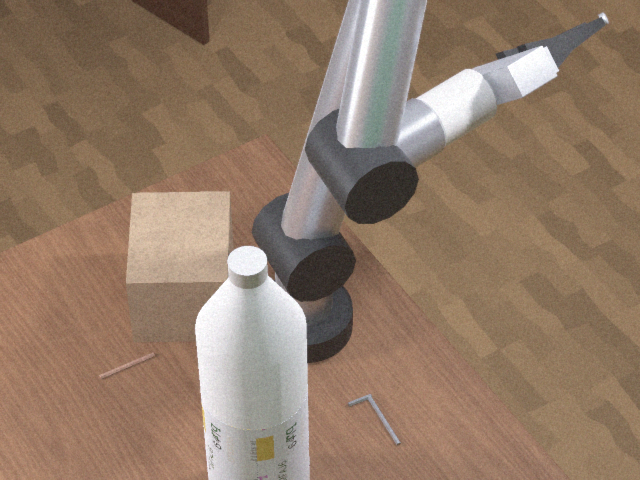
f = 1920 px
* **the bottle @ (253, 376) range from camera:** 4.9 feet
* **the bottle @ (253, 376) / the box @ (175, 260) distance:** 1.0 feet
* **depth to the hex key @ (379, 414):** 5.7 feet
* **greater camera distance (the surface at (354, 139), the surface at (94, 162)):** the surface at (94, 162)
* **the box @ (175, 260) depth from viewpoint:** 5.8 feet
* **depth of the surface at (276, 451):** 5.2 feet
